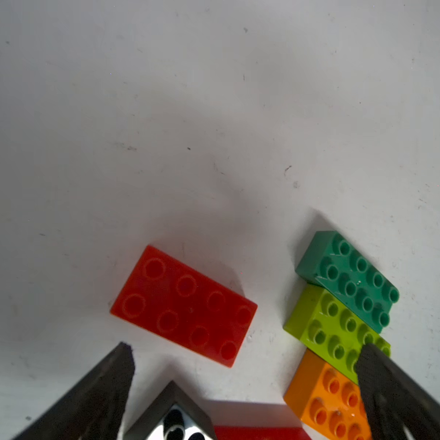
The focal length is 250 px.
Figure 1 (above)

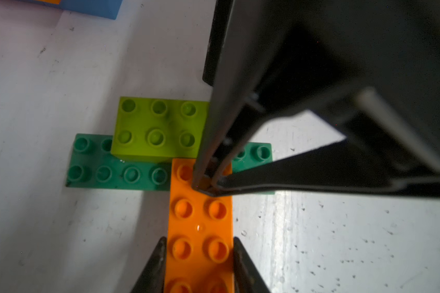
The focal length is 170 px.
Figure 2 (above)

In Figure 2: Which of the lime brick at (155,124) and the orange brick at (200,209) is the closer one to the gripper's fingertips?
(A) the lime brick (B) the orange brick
B
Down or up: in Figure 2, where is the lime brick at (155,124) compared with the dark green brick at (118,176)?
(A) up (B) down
A
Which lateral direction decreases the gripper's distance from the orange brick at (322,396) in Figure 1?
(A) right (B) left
A
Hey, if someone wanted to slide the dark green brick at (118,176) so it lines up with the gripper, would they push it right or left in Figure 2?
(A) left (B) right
B
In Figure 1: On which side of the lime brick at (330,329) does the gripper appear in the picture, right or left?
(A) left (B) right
A
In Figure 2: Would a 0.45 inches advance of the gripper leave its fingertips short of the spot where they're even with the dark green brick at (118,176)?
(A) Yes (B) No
A
